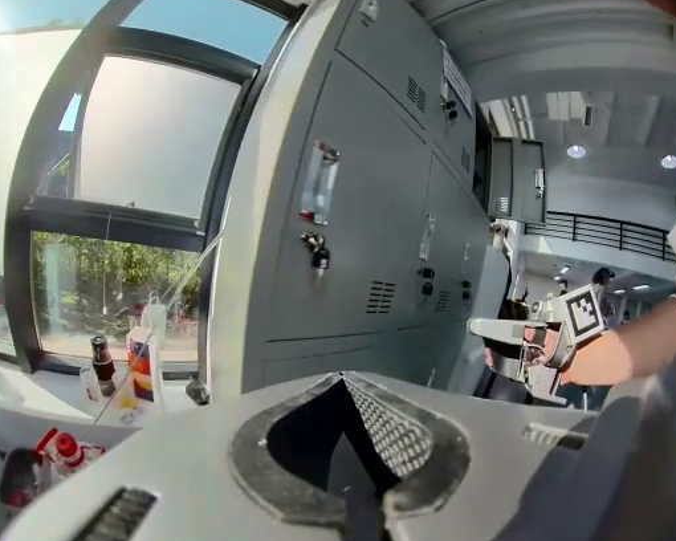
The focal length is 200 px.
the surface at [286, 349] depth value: 26.3 cm
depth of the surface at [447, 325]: 61.1 cm
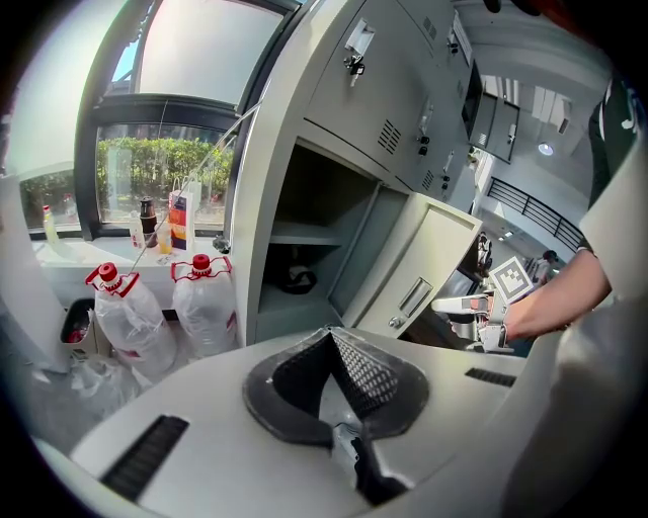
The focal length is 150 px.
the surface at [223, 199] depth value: 78.2 cm
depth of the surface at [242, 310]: 42.3 cm
